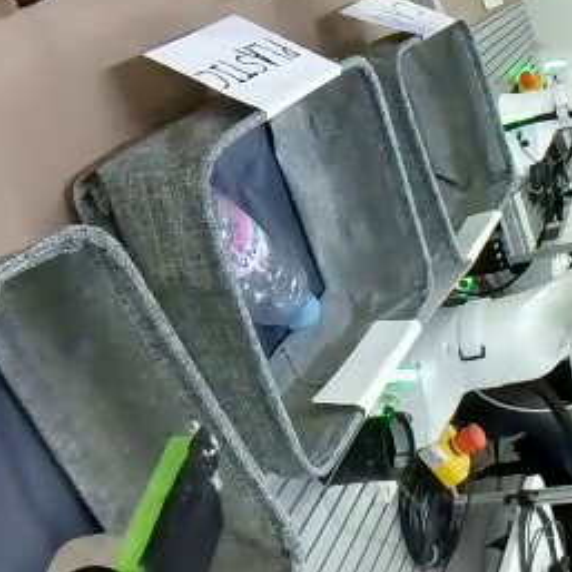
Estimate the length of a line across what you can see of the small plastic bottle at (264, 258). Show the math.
Real span ≈ 10.3 cm
Edges: (244, 210), (292, 327)
Span in the image = √((292 − 244)² + (327 − 210)²) = 126 px
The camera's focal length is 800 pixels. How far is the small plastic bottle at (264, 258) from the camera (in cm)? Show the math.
Depth = focal length × real span / span in the image = 800 × 10.3 / 126 = 65.4 cm
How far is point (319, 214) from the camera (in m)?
0.704
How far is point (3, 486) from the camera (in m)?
0.368
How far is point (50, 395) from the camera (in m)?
0.401
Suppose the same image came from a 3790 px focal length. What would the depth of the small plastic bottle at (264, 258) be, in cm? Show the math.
Depth = focal length × real span / span in the image = 3790 × 10.3 / 126 = 309.8 cm
